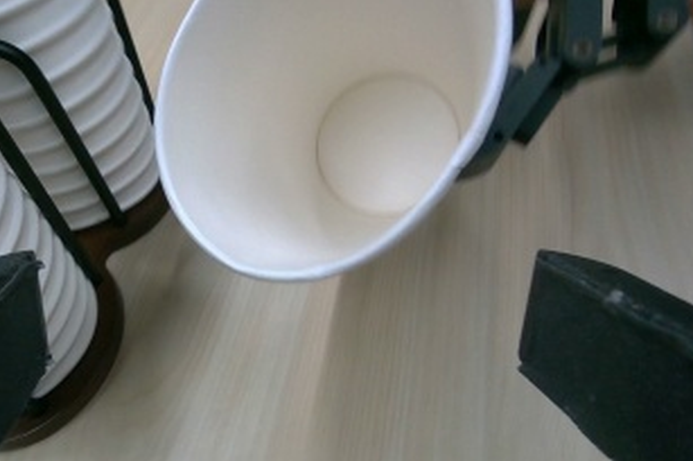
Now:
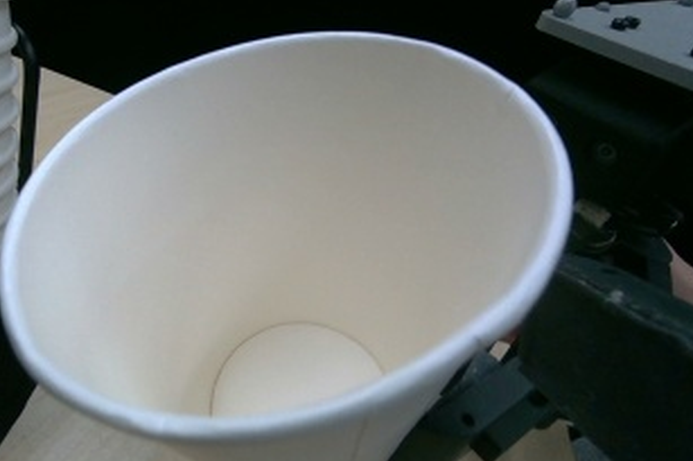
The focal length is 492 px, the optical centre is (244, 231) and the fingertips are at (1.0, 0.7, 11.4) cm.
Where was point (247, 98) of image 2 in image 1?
out of view
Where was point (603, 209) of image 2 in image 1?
out of view
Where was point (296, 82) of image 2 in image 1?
out of view
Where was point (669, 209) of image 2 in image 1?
out of view
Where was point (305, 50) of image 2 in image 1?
out of view
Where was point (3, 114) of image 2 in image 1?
[103, 17]
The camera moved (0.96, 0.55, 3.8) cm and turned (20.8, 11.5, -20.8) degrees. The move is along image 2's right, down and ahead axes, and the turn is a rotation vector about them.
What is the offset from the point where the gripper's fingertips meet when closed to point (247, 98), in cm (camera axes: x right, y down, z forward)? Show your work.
In image 1: out of view, so can't triangulate
Depth ≈ 11.0 cm
Right of the camera = (x - centre x) × depth / focal length = (247 - 244) × 11.0 / 492 = 0.1 cm
Down from the camera = (y - centre y) × depth / focal length = (98 - 231) × 11.0 / 492 = -3.0 cm
From the fingertips = (right, down, depth) - fingertips = (0.1, -3.0, 11.0) - (1.0, 0.7, 11.4) = (-0.9, -3.7, -0.4) cm
Would closing now pinch that exact spot? no
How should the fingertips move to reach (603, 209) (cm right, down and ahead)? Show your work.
In image 1: out of view, so can't triangulate
Depth ≈ 15.4 cm
Right of the camera ≈ 11.4 cm
Down from the camera ≈ -0.7 cm
From the fingertips = (right, down, depth) - fingertips = (11.4, -0.7, 15.4) - (1.0, 0.7, 11.4) = (10.4, -1.4, 4.0) cm
Would closing now pinch that exact spot? no
